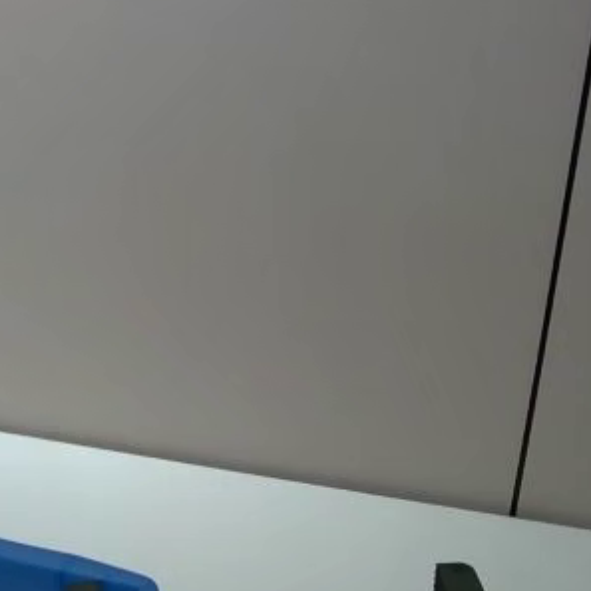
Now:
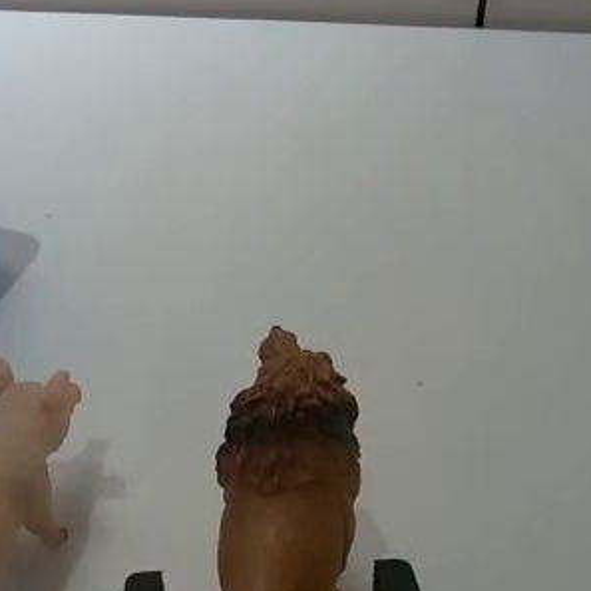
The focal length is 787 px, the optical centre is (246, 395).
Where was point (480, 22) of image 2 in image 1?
[513, 511]
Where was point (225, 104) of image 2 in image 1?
[318, 567]
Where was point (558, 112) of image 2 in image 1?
out of view
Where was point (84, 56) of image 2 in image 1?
[196, 506]
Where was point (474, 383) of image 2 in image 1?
out of view
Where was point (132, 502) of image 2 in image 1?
out of view
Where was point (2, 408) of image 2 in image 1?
out of view
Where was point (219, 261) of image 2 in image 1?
out of view
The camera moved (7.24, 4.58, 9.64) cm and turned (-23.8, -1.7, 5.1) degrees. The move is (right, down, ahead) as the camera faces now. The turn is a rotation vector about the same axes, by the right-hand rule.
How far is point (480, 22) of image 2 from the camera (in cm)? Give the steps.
Same point in image 1: (513, 511)
Lens distortion: small
With the camera's turn undone = (513, 511) rotated by (23.8, 1.7, -5.1) degrees = (543, 151)
Disparity in y = 151 - 22 = 129 px
Pixels from centre = 151 - 395 = -244 px
Depth = (focal length * move down - pixels from centre * move ahead) / disparity = (787 * 4.58 - (-244) * 9.64) / 129 = (3604.46 - (-2352.16)) / 129 = 5956.62 / 129 = 46.2 cm
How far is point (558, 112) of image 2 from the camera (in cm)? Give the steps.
Same point in image 1: out of view, so can't triangulate
Depth by eye ~ 37.8 cm
